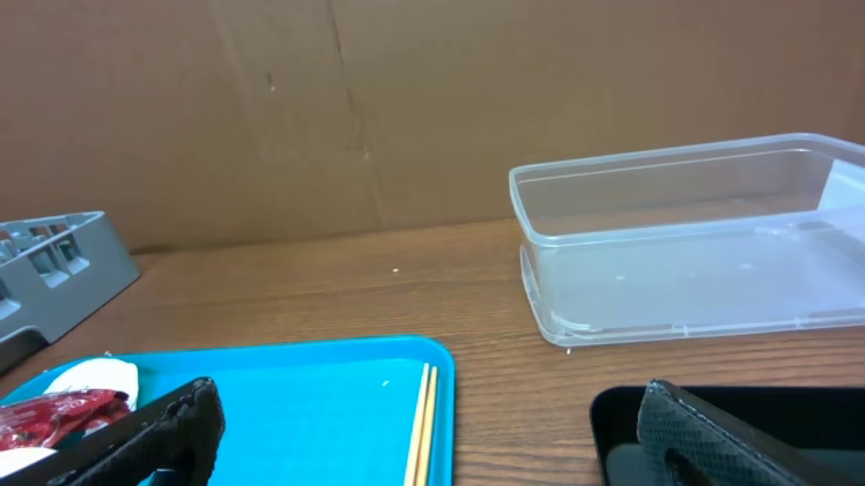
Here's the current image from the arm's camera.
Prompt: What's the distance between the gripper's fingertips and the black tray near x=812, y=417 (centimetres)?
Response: 27.5 centimetres

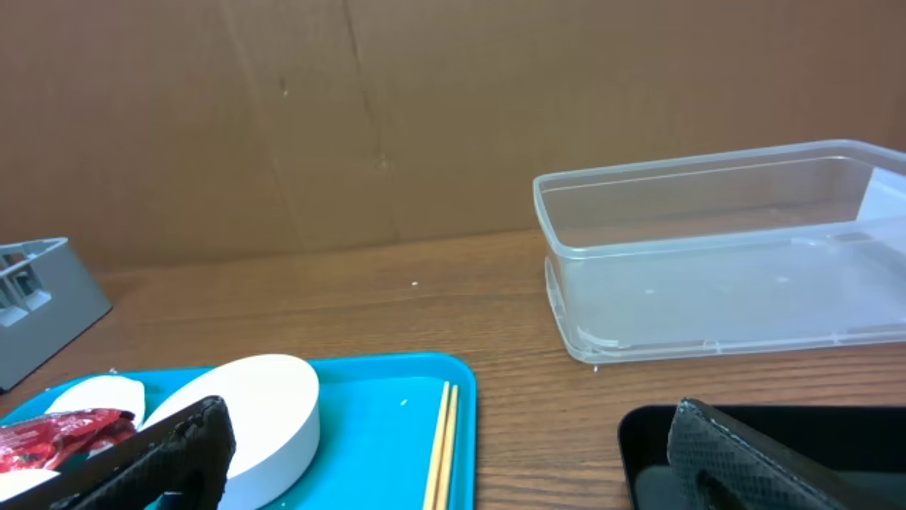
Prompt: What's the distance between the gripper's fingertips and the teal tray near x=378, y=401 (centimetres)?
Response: 28.7 centimetres

